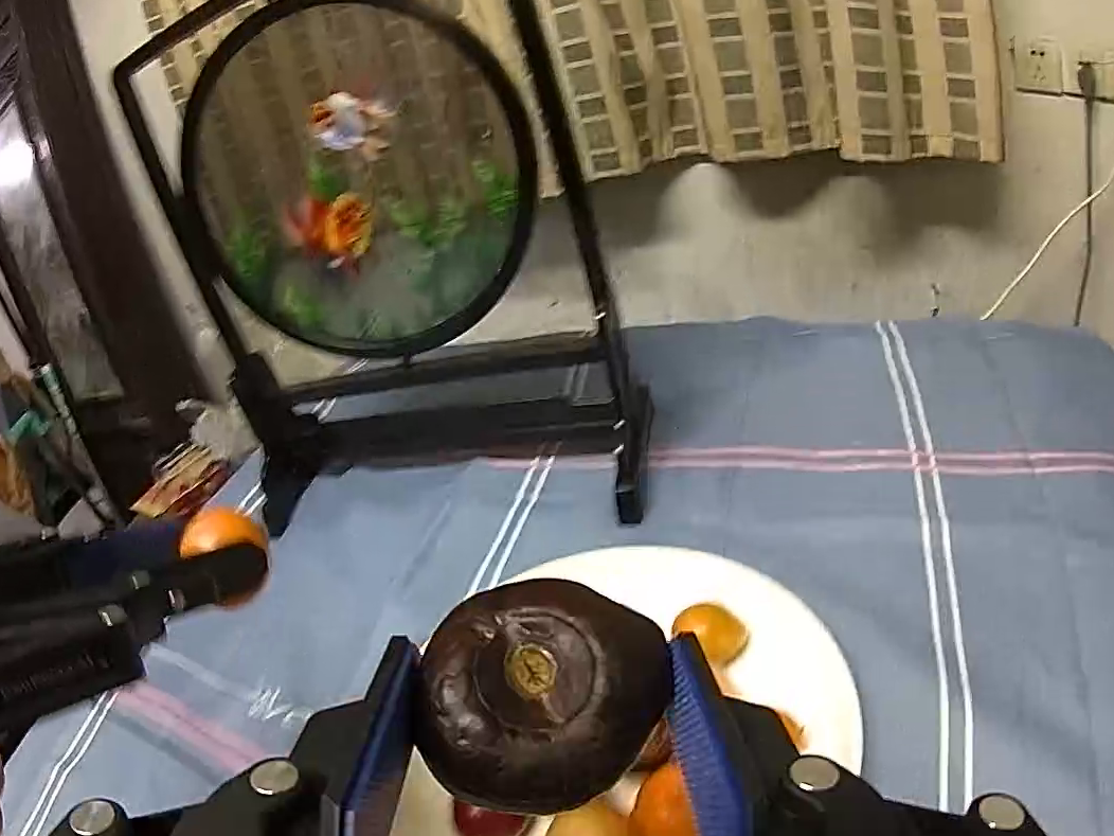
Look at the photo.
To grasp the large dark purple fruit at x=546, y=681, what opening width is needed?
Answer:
4.3 cm wide.
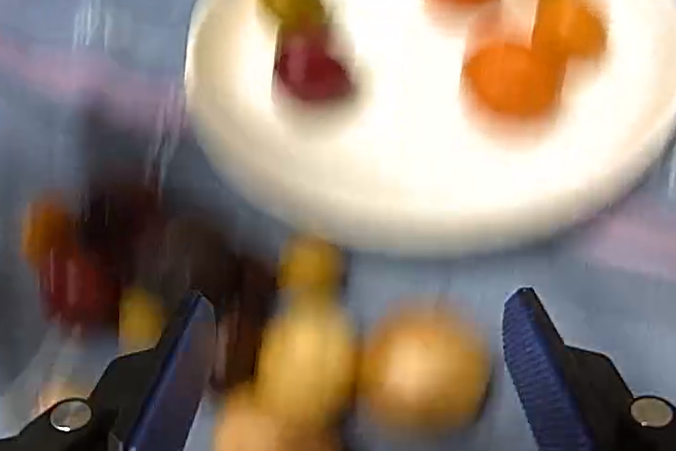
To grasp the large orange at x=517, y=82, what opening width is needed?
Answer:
4.3 cm wide.
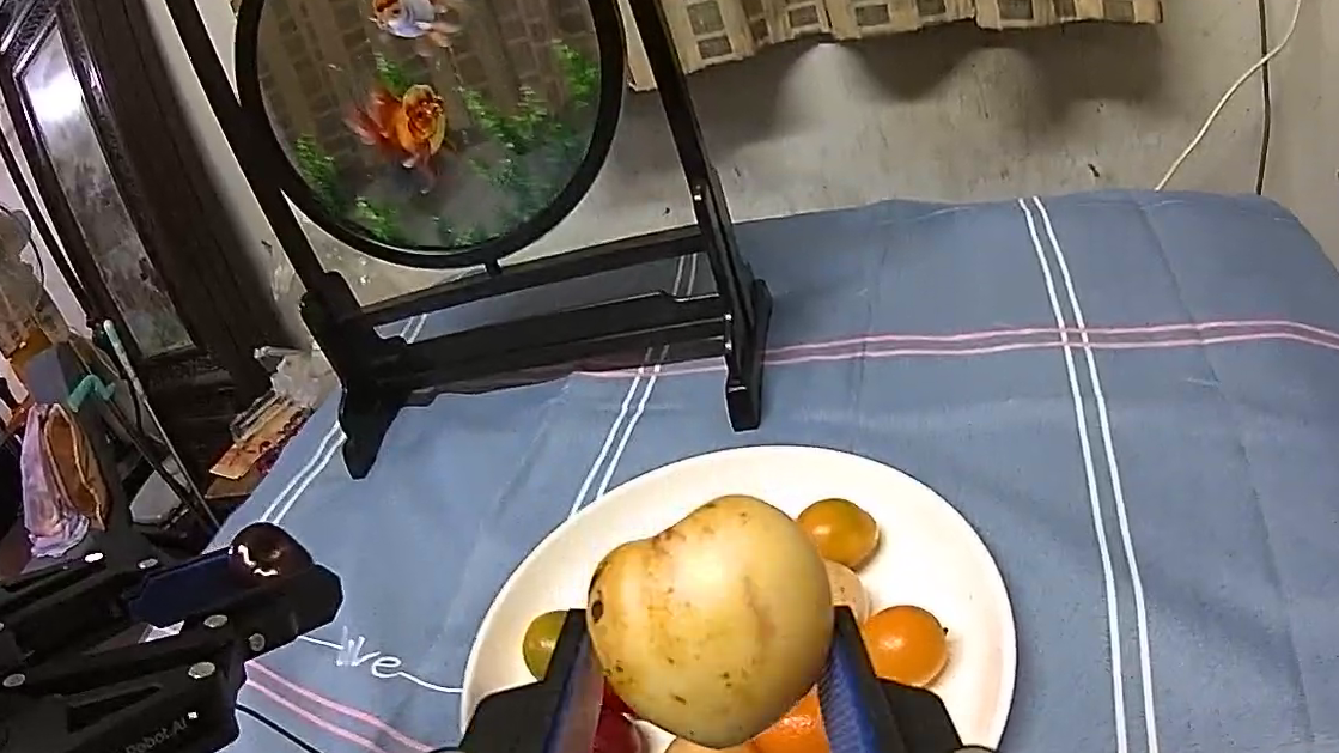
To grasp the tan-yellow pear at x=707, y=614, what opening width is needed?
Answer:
3.5 cm wide.
